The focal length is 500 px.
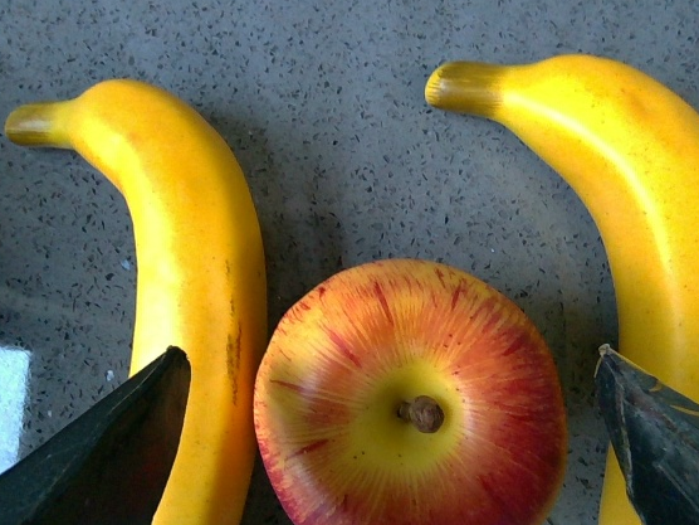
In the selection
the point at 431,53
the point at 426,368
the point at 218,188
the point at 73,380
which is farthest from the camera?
the point at 431,53

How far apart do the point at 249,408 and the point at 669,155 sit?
0.141 metres

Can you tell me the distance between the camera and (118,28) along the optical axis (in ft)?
0.679

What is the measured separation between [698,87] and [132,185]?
0.214m

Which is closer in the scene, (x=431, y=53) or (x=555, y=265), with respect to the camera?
(x=555, y=265)

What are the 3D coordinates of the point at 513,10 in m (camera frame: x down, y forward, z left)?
(-0.104, 0.206, -0.068)

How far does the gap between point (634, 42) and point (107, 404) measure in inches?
8.97

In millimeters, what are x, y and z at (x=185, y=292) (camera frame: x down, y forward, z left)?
(8, 136, 45)

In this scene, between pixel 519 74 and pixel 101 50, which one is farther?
pixel 101 50

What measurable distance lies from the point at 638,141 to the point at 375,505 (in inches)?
5.07

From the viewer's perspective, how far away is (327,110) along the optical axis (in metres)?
0.194

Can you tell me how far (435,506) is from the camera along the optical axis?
0.315 feet

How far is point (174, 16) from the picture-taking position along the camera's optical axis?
0.208 meters

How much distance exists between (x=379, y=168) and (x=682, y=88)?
126 mm

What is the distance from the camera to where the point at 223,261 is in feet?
0.455

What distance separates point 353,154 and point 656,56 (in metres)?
0.131

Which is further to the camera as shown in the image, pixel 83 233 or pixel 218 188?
pixel 83 233

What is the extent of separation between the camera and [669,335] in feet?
0.461

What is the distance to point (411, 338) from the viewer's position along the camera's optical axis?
105 mm

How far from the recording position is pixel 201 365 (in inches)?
5.15

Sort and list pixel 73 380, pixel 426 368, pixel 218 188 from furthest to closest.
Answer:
pixel 73 380, pixel 218 188, pixel 426 368

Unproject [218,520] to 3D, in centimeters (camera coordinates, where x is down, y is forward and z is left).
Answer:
(6.7, 12.9, 3.4)

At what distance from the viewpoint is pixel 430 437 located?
10.4cm
